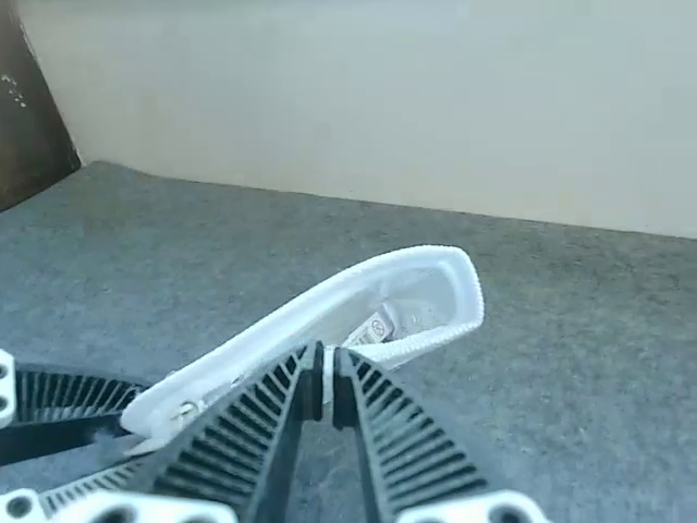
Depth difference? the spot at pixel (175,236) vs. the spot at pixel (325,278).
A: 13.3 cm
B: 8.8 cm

B

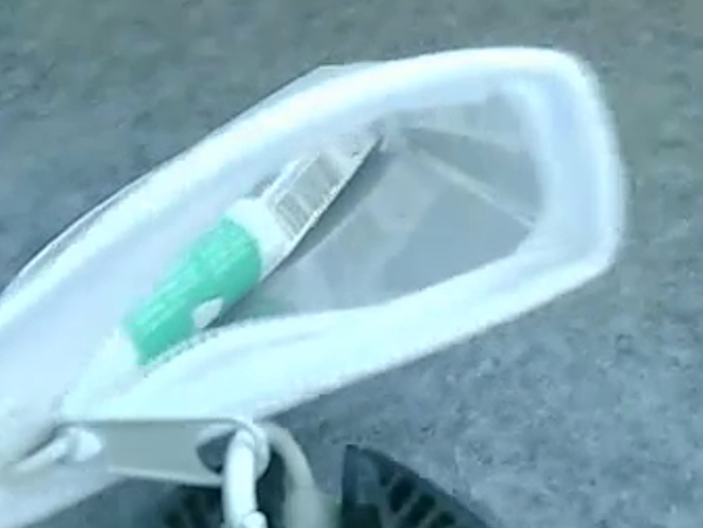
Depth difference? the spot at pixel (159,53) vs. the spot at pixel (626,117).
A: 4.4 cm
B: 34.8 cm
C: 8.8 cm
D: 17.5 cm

A

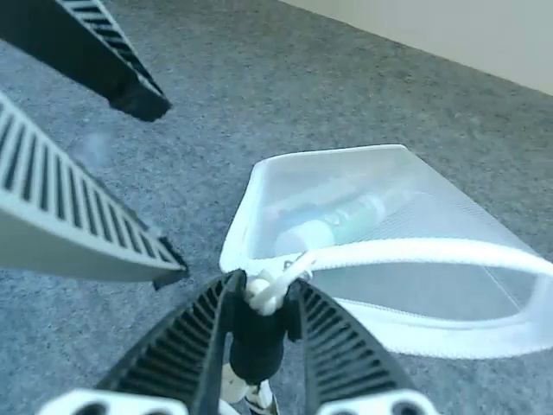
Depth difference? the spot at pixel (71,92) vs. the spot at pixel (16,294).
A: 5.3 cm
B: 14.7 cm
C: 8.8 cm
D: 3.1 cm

B

